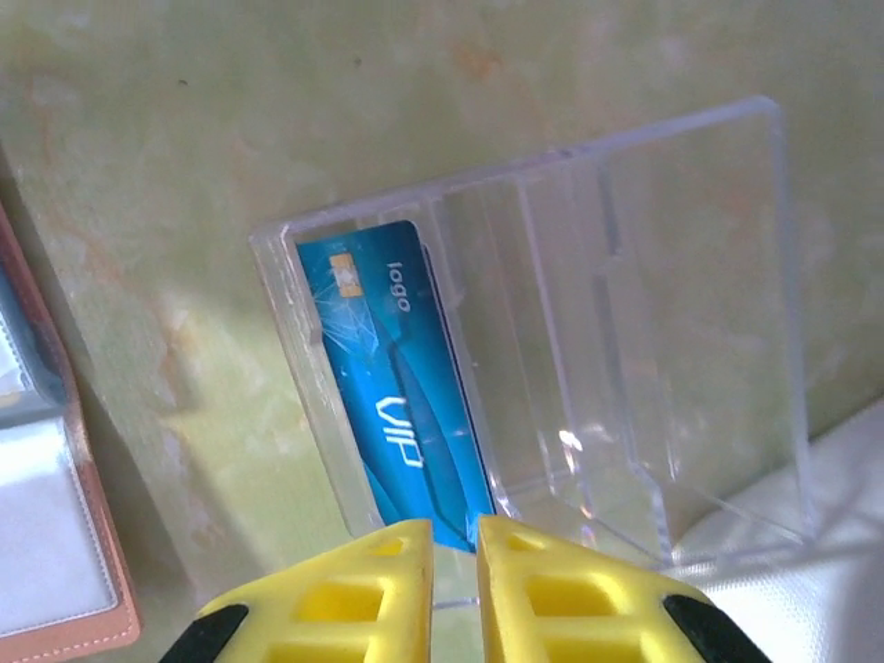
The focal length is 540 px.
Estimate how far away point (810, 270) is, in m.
0.179
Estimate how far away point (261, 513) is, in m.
0.177
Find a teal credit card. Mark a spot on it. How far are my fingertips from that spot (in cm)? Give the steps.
Where the fingertips would meet: at (456, 542), depth ≈ 9.3 cm
Teal credit card: at (369, 276), depth ≈ 12.8 cm
Forward = object depth − fingertip depth = 12.8 − 9.3 = 3.5 cm
Right of the fingertips ≈ -2.0 cm
Down from the fingertips ≈ -5.0 cm
Straight-line distance = √(forward² + right² + down²) = √(3.5² + (-2.0)² + (-5.0)²) = 6.4 cm
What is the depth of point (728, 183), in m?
0.168
